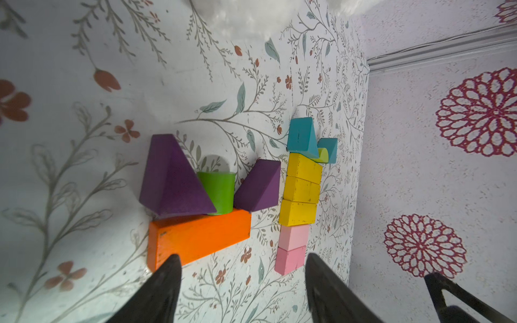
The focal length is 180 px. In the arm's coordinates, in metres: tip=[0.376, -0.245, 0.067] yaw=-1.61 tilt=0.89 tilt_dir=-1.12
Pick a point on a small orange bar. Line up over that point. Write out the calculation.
Small orange bar: at (192, 236)
Where the gripper would land: (201, 235)
Gap right in the image ≈ -0.006 m
Gap up in the image ≈ 0.002 m
Image right, in the arm's axes = (cos(yaw), sin(yaw)) = (cos(-1.61), sin(-1.61)) = (-0.039, -0.999)
Image up, in the arm's axes = (-sin(yaw), cos(yaw)) = (0.999, -0.039)
Move = gap right * image right + gap up * image up = -0.006 * (-0.039, -0.999) + 0.002 * (0.999, -0.039) = (0.002, 0.006) m
Target = tip + move = (0.376, -0.245) + (0.002, 0.006) = (0.378, -0.239) m
Distance to move = sqrt(0.002^2 + 0.006^2) = 0.006 m
Lined up to begin with (within 0.02 m)? 0.006 < 0.02, so yes
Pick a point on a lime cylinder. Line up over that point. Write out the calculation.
Lime cylinder: at (225, 186)
Where the gripper would land: (201, 235)
Gap right in the image ≈ 0.022 m
Gap up in the image ≈ 0.028 m
Image right, in the arm's axes = (cos(yaw), sin(yaw)) = (cos(-1.61), sin(-1.61)) = (-0.039, -0.999)
Image up, in the arm's axes = (-sin(yaw), cos(yaw)) = (0.999, -0.039)
Move = gap right * image right + gap up * image up = 0.022 * (-0.039, -0.999) + 0.028 * (0.999, -0.039) = (0.027, -0.023) m
Target = tip + move = (0.376, -0.245) + (0.027, -0.023) = (0.403, -0.268) m
Distance to move = sqrt(0.027^2 + (-0.023)^2) = 0.035 m
Lined up to begin with (within 0.02 m)? 0.035 >= 0.02, so no
